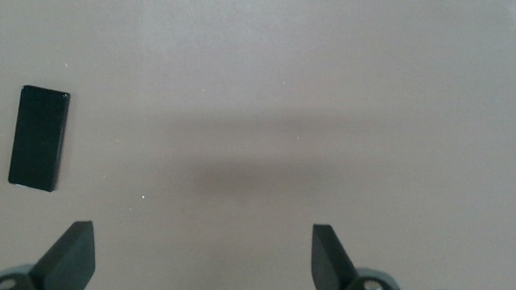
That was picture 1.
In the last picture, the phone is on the left.
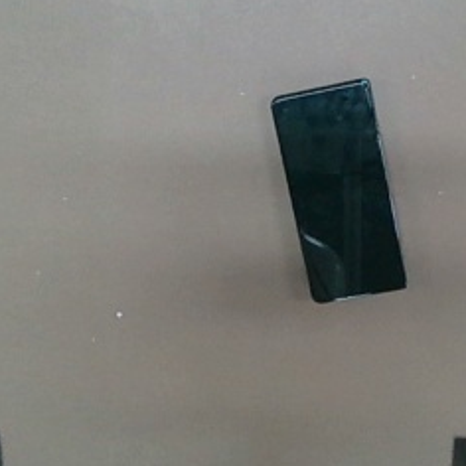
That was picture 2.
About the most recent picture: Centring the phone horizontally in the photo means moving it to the left.
